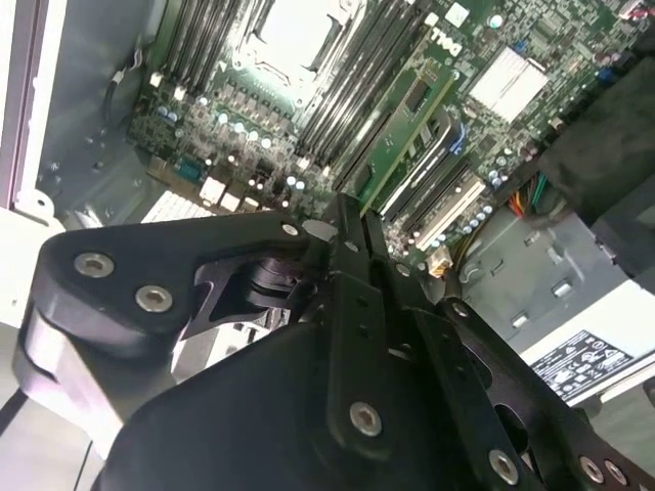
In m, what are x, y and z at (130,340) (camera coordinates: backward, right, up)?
(-0.066, -0.032, -0.016)

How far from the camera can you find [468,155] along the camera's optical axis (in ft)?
1.162

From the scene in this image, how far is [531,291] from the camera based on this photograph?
30.3 cm

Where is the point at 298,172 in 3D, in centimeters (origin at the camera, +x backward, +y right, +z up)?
(-37.5, -2.6, 6.6)

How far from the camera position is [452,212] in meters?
0.372

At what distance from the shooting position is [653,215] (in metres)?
0.229

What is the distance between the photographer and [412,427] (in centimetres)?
7.4

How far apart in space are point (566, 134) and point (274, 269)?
11.55 inches

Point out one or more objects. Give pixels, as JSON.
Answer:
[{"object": "thin green board", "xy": [408, 117]}]

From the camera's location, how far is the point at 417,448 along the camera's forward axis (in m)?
0.070

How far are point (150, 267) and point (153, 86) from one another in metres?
0.313

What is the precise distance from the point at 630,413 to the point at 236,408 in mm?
2500

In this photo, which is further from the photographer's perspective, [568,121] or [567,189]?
[568,121]

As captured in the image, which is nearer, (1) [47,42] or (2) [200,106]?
(1) [47,42]

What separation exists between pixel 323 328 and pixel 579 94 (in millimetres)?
335

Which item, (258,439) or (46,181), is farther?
(46,181)

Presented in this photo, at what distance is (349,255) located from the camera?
118 mm

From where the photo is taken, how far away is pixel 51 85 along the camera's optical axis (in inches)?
7.57
